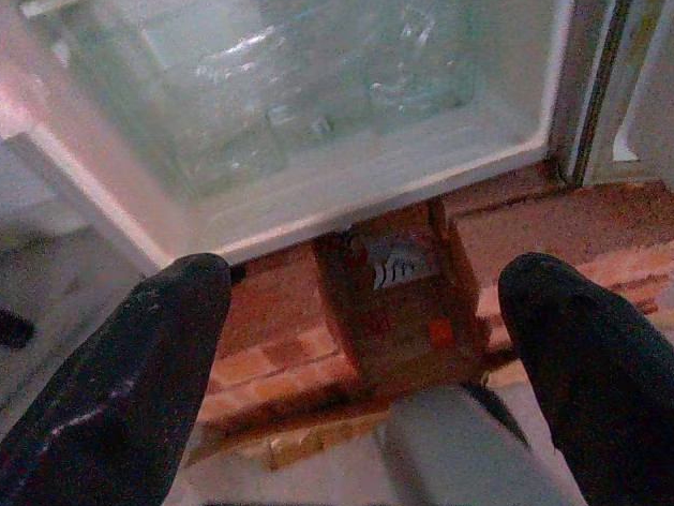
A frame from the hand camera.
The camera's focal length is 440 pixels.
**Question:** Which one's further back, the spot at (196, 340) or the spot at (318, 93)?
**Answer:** Looks like the spot at (318, 93).

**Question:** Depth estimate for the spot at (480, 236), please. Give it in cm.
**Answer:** The spot at (480, 236) sits about 44 cm away.

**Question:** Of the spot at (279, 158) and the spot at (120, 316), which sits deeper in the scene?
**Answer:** the spot at (279, 158)

